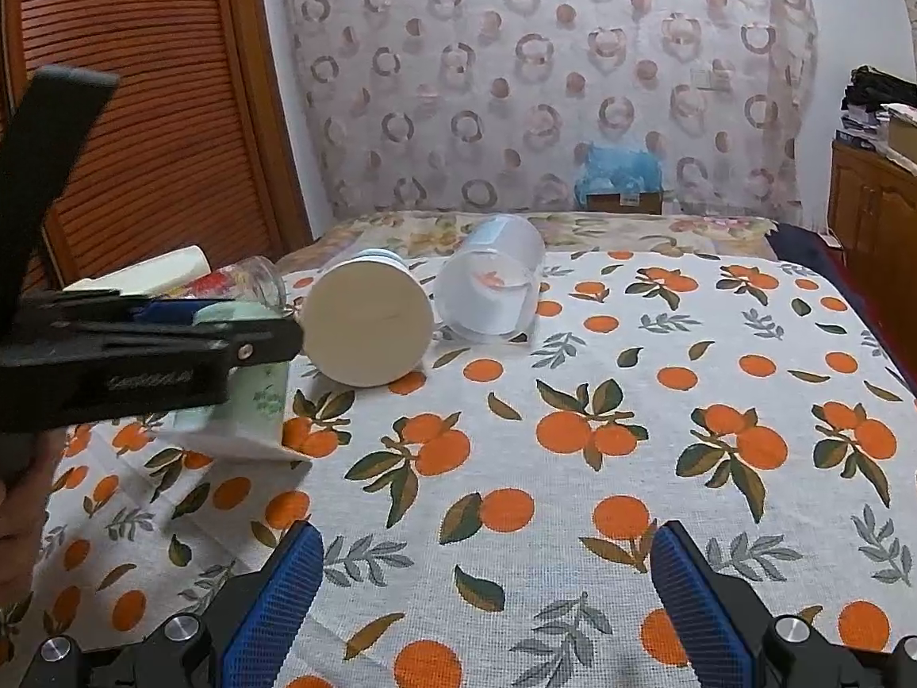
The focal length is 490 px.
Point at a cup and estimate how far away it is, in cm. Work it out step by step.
Pixel: (487, 286)
Edge pixels: (440, 270), (539, 285)
Apparent size = √((539 - 440)² + (285 - 270)²) = 100 px
True size ≈ 5.8 cm
Depth = focal length · true size / apparent size = 490 · 5.8 / 100 = 28.4 cm
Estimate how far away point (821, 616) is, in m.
0.122
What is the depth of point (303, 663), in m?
0.137
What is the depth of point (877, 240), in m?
1.300
